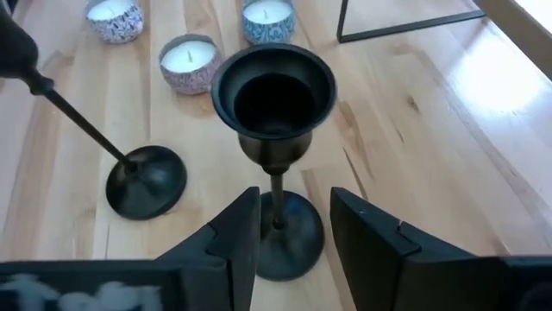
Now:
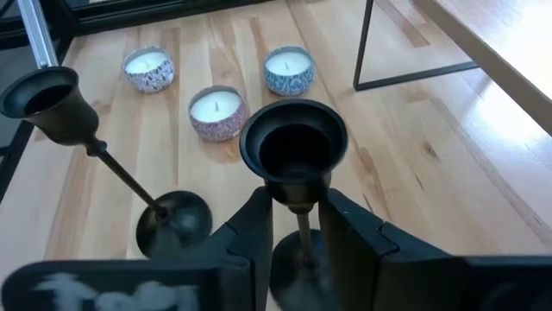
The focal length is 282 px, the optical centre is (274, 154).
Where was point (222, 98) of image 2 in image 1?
[196, 48]
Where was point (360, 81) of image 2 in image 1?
[344, 33]
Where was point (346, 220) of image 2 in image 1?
on the gripper
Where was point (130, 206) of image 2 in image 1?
[99, 163]
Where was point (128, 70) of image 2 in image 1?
[90, 16]
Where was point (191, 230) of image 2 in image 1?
[163, 183]
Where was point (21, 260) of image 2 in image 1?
out of view
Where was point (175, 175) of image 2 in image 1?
[147, 130]
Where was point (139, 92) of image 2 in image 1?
[104, 42]
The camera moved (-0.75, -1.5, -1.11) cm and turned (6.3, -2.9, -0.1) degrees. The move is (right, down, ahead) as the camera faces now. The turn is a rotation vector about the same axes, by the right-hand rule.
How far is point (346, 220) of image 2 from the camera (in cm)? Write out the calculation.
Same point in image 1: it moves with the camera, so can't triangulate
Depth: about 7.8 cm
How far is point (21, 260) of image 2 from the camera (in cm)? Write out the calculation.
Same point in image 1: out of view, so can't triangulate
Depth: about 25.3 cm
